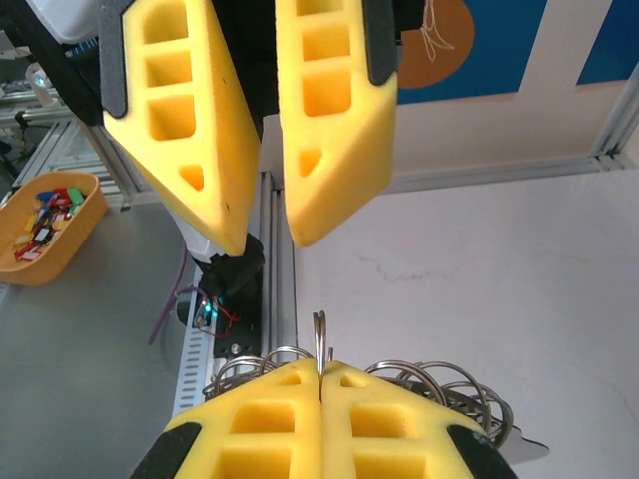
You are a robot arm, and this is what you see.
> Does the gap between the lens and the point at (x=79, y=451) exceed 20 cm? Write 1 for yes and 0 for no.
1
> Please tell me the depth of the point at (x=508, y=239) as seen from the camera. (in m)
About 0.67 m.
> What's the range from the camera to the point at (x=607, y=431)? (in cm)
Somewhere near 47 cm.
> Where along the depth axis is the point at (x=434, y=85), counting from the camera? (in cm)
71 cm or so.
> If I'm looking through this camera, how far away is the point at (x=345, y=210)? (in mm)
Close to 93 mm.
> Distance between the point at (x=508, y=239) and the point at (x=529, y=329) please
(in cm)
Close to 17 cm.
